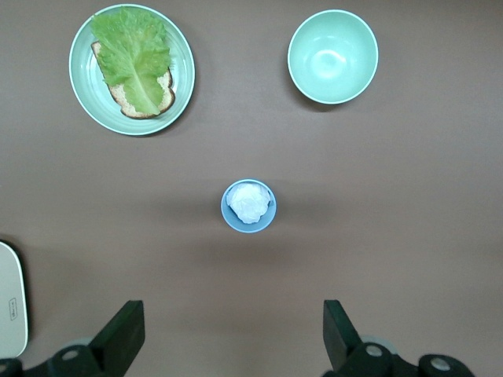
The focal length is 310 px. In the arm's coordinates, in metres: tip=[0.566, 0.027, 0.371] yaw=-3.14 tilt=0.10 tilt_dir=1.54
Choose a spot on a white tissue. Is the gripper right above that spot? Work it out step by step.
White tissue: at (248, 199)
Going straight down, the gripper lands at: (248, 192)
Offset right in the image ≈ 0.001 m
Offset up in the image ≈ -0.012 m
Image right, in the arm's axes = (cos(yaw), sin(yaw)) = (cos(-3.14), sin(-3.14)) = (-1.000, -0.002)
Image up, in the arm's axes = (-sin(yaw), cos(yaw)) = (0.002, -1.000)
Move = offset right * image right + offset up * image up = 0.001 * (-1.000, -0.002) + (-0.012) * (0.002, -1.000) = (-0.001, 0.012) m
Target = tip + move = (0.566, 0.027) + (-0.001, 0.012) = (0.565, 0.039) m
Length of the move = sqrt((-0.001)^2 + 0.012^2) = 0.012 m
Lined up (within 0.02 m)? 0.012 < 0.02, so yes
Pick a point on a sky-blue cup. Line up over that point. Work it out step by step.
Sky-blue cup: at (231, 217)
Going straight down, the gripper lands at: (248, 192)
Offset right in the image ≈ -0.028 m
Offset up in the image ≈ -0.041 m
Image right, in the arm's axes = (cos(yaw), sin(yaw)) = (cos(-3.14), sin(-3.14)) = (-1.000, -0.002)
Image up, in the arm's axes = (-sin(yaw), cos(yaw)) = (0.002, -1.000)
Move = offset right * image right + offset up * image up = -0.028 * (-1.000, -0.002) + (-0.041) * (0.002, -1.000) = (0.028, 0.041) m
Target = tip + move = (0.566, 0.027) + (0.028, 0.041) = (0.594, 0.068) m
Length of the move = sqrt(0.028^2 + 0.041^2) = 0.050 m
Lined up before moving (within 0.02 m)? 0.050 >= 0.02, so no
